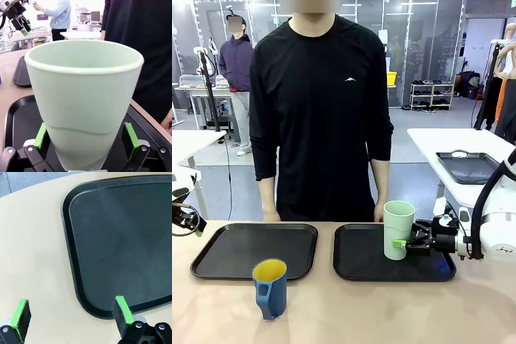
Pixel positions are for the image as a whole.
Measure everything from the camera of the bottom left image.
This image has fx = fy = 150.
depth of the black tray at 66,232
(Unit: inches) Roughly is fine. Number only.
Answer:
11
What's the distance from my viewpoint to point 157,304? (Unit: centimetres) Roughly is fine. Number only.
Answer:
25
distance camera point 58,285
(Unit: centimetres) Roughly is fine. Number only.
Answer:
27
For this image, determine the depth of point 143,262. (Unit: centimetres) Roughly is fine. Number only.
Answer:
27
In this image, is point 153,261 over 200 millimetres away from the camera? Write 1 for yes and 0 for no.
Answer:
1
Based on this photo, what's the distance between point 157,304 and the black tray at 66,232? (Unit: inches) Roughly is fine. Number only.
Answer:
8
